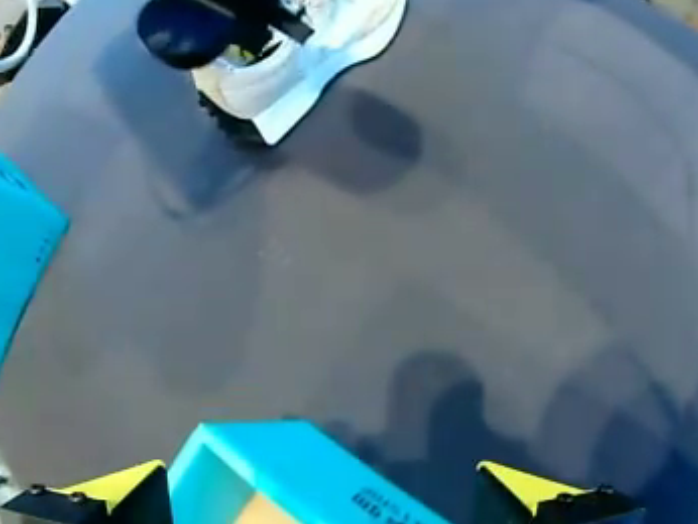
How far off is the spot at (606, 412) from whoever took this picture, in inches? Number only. 10.6
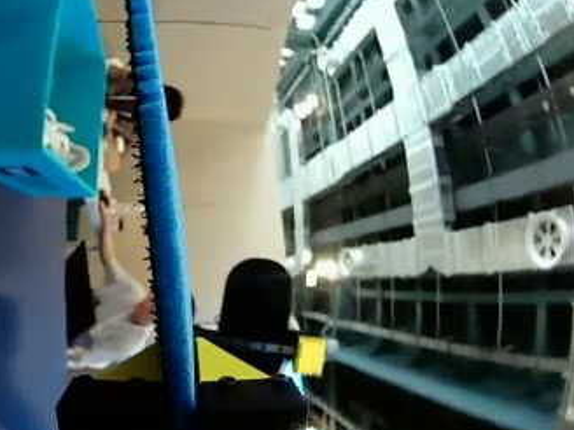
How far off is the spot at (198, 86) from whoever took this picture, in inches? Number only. 97.9
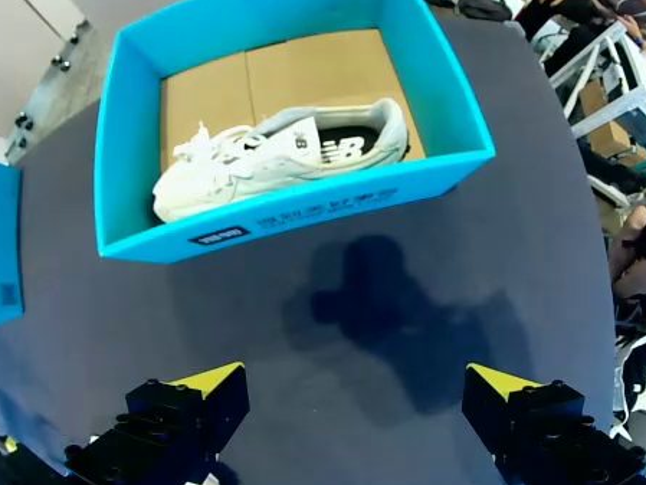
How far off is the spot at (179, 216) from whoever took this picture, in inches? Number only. 12.0
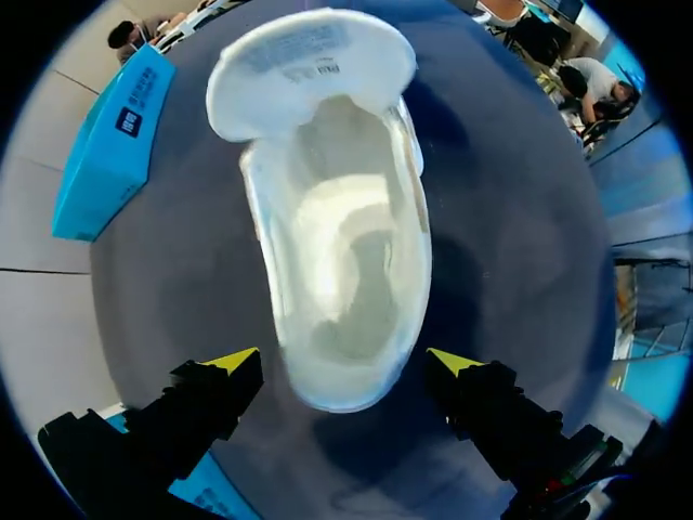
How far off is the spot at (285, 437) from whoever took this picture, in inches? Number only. 7.9
